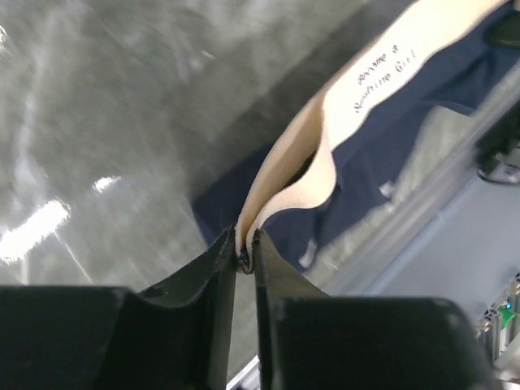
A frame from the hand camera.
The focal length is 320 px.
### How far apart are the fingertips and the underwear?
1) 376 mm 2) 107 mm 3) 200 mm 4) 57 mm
3

